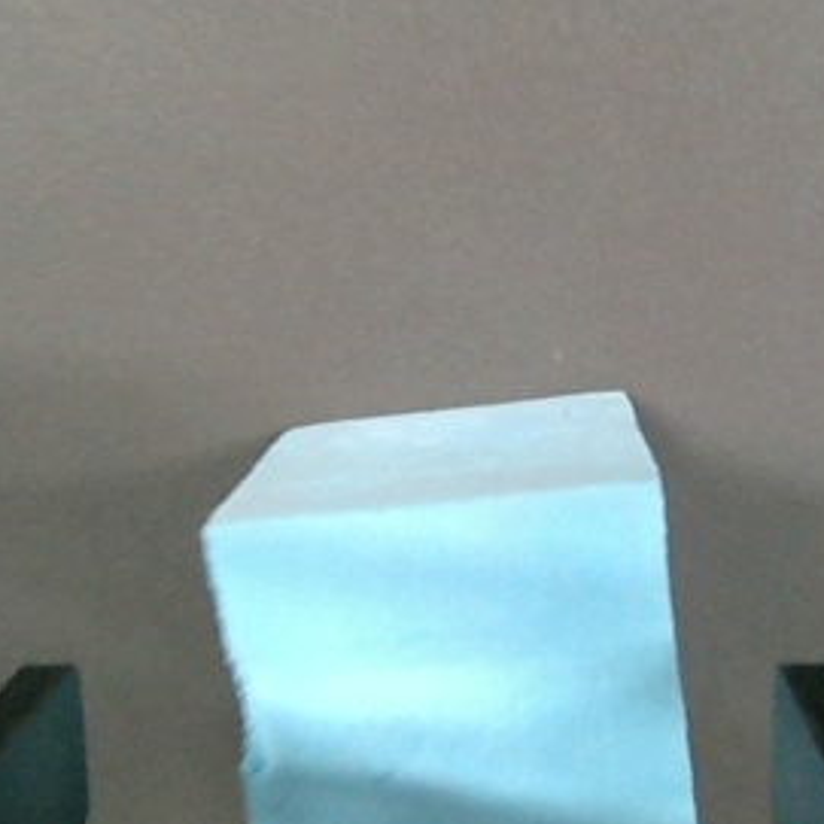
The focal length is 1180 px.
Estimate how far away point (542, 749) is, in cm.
15.9
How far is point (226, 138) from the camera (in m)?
0.207
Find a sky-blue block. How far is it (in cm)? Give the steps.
Pixel: (436, 582)
Edge pixels: (237, 685), (673, 640)
Size in pixels = sqrt((673 - 237)**2 + (685 - 640)**2) = 438 px
Real size ~ 5.9 cm
Distance = focal length * real size / size in pixels = 1180 * 5.9 / 438 = 15.9 cm
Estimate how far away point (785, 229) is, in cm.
20.9
